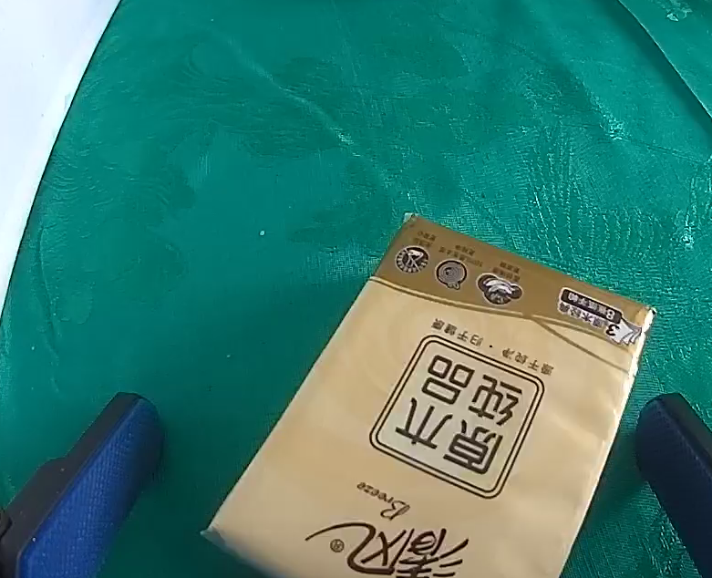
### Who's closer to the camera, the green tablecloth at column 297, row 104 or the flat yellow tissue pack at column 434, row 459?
Should be the flat yellow tissue pack.

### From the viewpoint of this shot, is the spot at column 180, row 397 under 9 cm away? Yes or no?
No.

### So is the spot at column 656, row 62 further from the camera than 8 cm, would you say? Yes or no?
Yes.

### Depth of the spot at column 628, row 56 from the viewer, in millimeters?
The camera is 176 mm from the spot at column 628, row 56.

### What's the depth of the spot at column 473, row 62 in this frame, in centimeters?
Depth: 17.5 cm.

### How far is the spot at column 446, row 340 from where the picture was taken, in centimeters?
About 9.8 cm from the camera.

